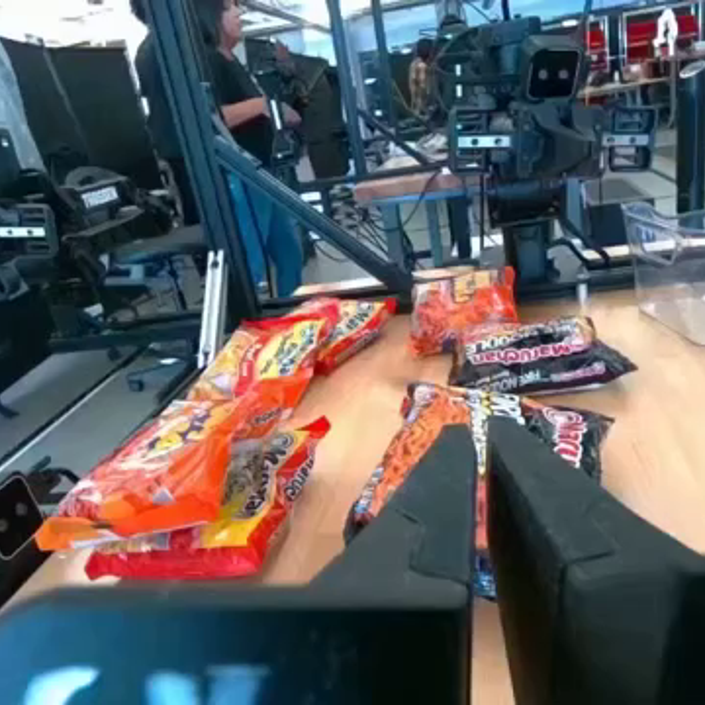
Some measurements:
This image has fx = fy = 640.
hmm, the beef packet at [523, 359]... left of my hand or right?
Answer: Right.
How far forward, along the gripper's axis, is the beef packet at [523, 359] from the tips of the jaws in centimeters?
Answer: About 38.0 cm.
